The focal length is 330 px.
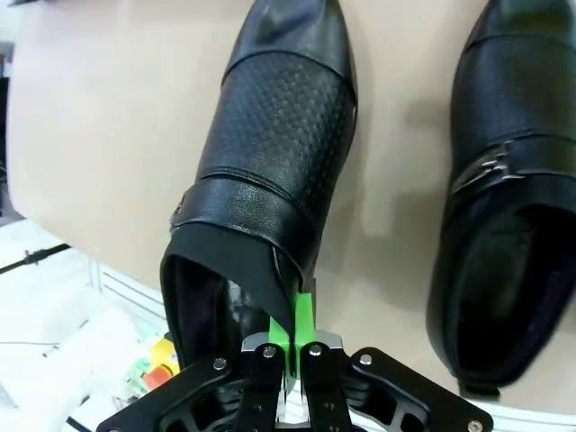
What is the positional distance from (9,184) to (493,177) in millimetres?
671

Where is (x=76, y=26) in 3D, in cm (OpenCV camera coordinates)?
(-26.1, -24.1, 29.2)

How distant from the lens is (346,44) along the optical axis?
18.0 cm

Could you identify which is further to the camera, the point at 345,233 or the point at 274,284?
the point at 345,233

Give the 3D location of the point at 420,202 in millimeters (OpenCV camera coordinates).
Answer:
(92, -13, 214)

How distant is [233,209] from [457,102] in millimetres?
148

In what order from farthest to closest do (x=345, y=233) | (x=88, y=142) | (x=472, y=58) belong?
1. (x=88, y=142)
2. (x=345, y=233)
3. (x=472, y=58)

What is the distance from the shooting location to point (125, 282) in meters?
0.561

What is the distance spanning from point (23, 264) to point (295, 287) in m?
0.841

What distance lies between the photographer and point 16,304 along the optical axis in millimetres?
566

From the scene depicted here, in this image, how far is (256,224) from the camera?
12.4 cm

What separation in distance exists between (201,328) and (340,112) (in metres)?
0.133

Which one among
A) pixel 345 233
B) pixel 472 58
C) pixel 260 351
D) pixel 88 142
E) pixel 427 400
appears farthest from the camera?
pixel 88 142

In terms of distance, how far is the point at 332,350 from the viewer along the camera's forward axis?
0.347 feet

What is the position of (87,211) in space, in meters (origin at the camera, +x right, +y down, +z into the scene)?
(-0.243, -0.011, 0.347)

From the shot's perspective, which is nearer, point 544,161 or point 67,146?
point 544,161

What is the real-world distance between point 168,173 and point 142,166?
36mm

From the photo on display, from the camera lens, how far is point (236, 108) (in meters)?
0.161

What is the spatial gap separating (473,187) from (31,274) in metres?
0.919

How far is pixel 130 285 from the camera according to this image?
55.7cm

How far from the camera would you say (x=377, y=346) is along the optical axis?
9.92 inches

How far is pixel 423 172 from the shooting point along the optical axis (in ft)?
0.682

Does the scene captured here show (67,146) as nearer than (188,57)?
No
